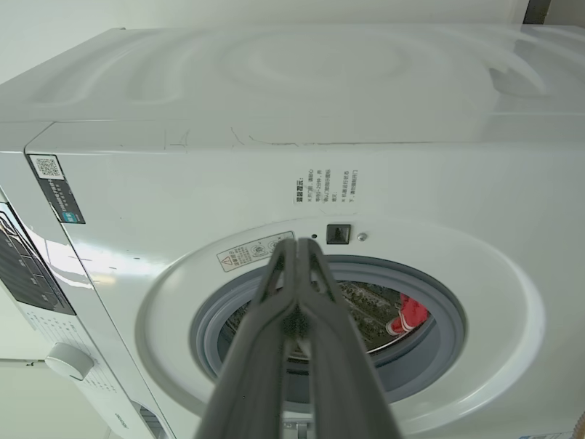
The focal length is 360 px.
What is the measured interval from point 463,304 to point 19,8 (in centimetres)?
96.9

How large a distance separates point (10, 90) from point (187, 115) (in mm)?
209

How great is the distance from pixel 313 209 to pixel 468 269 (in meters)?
0.188

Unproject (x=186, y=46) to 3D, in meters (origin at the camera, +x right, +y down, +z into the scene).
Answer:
(-0.151, -0.246, 0.507)

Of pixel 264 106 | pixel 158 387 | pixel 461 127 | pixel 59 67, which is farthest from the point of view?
pixel 158 387

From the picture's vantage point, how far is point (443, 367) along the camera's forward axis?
1.564 feet

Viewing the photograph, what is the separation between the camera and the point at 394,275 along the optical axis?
0.364m

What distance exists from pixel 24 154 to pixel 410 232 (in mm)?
325

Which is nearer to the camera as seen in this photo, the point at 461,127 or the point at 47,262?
the point at 461,127

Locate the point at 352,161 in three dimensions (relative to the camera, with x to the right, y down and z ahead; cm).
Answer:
(4.5, -4.3, 26.5)

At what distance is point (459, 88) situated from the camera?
35.7cm

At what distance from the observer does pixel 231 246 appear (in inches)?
13.44

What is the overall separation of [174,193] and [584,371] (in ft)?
1.832

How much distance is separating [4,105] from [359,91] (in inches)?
13.23

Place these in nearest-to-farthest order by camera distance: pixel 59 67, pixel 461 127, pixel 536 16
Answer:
pixel 461 127 < pixel 59 67 < pixel 536 16

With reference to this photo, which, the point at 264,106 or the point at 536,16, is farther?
the point at 536,16

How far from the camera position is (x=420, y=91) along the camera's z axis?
0.347m

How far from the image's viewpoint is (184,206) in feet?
0.956

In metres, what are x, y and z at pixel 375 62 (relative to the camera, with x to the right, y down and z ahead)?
(0.103, -0.196, 0.444)

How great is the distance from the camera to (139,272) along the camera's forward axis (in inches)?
13.41

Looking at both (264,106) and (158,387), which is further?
(158,387)

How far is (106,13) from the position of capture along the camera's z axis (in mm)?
722

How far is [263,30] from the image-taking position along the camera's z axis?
0.614 m
